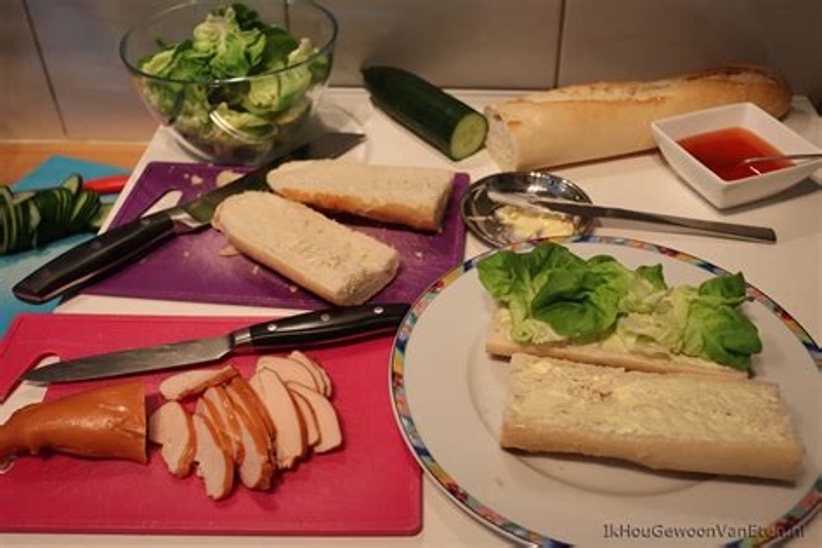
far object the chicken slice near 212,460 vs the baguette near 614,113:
baguette
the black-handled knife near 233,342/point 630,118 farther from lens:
point 630,118
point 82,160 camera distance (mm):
944
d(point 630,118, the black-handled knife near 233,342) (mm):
349
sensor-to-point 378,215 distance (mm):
788
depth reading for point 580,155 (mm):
838
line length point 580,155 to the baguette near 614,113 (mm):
40
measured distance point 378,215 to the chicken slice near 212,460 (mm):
236
